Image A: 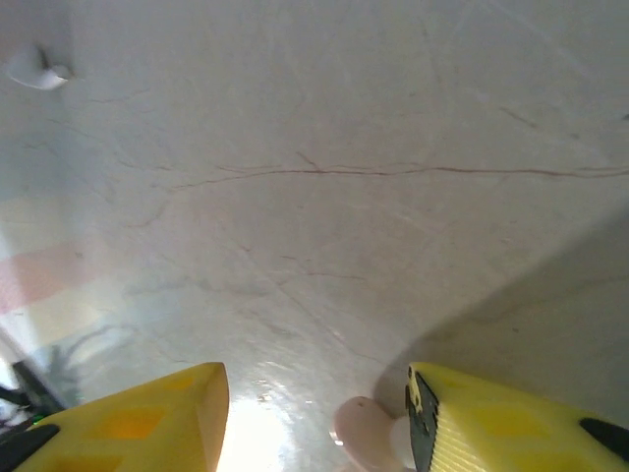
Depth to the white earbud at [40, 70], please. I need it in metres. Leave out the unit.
0.159
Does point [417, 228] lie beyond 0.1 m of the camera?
no
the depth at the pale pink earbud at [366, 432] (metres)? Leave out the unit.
0.102
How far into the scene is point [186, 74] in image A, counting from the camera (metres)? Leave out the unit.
0.113
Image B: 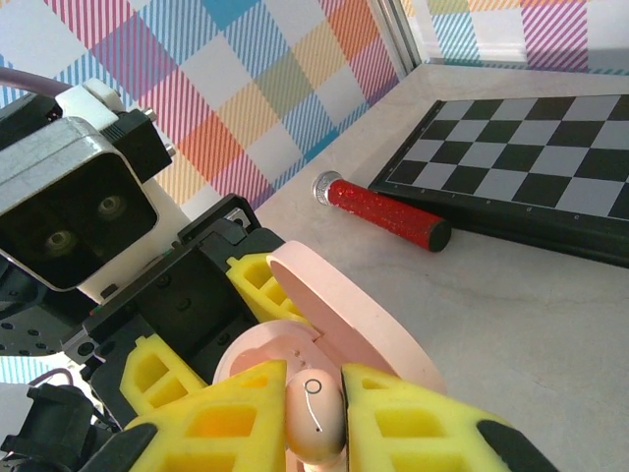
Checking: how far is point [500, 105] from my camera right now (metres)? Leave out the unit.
0.476
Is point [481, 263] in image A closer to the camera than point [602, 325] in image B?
yes
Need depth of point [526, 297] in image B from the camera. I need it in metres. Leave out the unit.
0.350
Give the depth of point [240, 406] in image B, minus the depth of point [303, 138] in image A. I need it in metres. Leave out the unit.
-0.025
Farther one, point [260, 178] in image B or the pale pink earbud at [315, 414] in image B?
point [260, 178] in image B
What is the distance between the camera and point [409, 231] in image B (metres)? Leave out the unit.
0.431
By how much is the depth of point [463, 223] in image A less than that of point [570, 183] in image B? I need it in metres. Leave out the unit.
0.277
